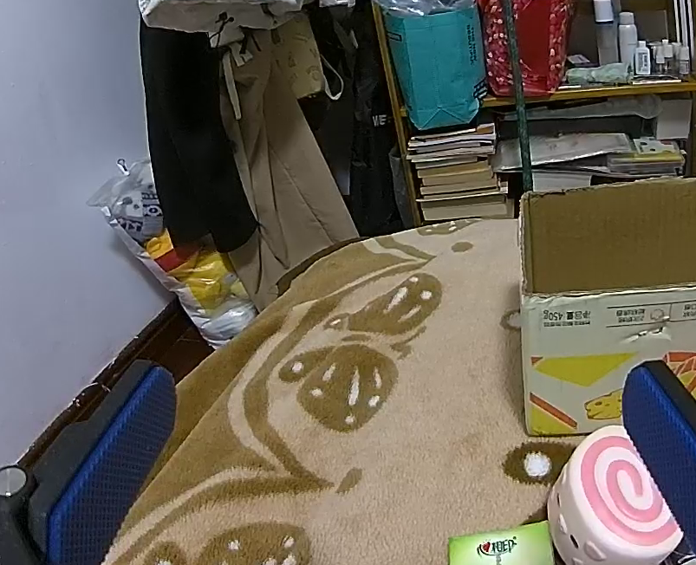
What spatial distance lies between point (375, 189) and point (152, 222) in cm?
52.3

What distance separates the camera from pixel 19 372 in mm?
940

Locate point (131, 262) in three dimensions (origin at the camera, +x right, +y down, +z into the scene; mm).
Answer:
(-517, -37, 1205)

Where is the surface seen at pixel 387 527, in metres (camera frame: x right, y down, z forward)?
(0.020, 0.150, 0.302)

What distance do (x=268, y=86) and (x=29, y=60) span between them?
0.529 meters

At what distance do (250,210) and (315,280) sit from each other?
1.867 ft

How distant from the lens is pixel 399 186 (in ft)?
4.048

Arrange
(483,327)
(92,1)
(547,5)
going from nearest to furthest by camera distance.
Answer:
(483,327) < (547,5) < (92,1)

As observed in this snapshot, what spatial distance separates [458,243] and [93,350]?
0.914 metres

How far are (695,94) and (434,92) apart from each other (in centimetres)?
57.7

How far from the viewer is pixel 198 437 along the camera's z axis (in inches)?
17.04

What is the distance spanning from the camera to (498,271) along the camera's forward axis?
0.510 meters

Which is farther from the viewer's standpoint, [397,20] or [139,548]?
[397,20]

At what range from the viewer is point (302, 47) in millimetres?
1069

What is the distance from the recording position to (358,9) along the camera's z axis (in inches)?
44.91

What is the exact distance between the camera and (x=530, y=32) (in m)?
0.942

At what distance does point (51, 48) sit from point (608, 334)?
1153 millimetres

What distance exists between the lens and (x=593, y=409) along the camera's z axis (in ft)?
0.973

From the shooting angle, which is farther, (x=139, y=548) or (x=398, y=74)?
(x=398, y=74)

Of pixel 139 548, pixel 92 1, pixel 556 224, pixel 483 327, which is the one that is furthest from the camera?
pixel 92 1

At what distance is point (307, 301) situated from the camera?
584 millimetres

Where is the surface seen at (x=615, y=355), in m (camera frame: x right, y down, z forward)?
(0.147, 0.044, 0.270)

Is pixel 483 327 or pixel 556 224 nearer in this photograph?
pixel 556 224
